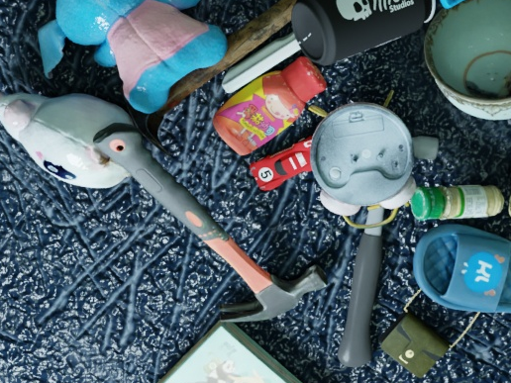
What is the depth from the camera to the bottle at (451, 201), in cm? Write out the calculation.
Edge pixels: (409, 204), (503, 200)
Physical size parallel to the image plane: about 11.2 cm
Size in the image = sqrt((503 - 409)^2 + (204 - 200)^2) = 94 px
Focal length: about 910 px
Distance = focal length * physical size / size in the image = 910 * 11.2 / 94 = 108.4 cm
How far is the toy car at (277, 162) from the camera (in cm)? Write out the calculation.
Edge pixels: (249, 171), (312, 141)
Physical size parallel to the image plane: about 8.3 cm
Size in the image = sqrt((312 - 249)^2 + (171 - 141)^2) = 70 px
Distance = focal length * physical size / size in the image = 910 * 8.3 / 70 = 107.9 cm
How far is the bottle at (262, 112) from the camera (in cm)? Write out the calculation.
Edge pixels: (222, 140), (317, 68)
Physical size parallel to the image plane: about 13.8 cm
Size in the image = sqrt((317 - 222)^2 + (140 - 68)^2) = 119 px
Distance = focal length * physical size / size in the image = 910 * 13.8 / 119 = 105.5 cm
